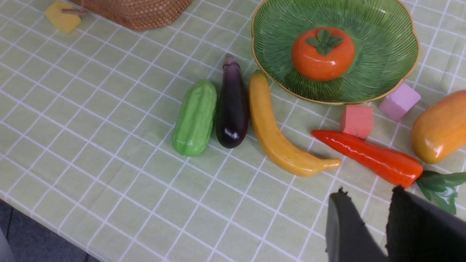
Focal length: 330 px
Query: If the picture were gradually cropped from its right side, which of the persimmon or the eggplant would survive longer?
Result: The eggplant
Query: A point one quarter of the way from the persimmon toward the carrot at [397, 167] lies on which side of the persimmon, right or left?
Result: Right
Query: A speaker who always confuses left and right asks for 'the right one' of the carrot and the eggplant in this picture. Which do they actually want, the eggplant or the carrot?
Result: The eggplant
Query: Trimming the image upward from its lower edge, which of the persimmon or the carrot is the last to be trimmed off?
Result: The persimmon
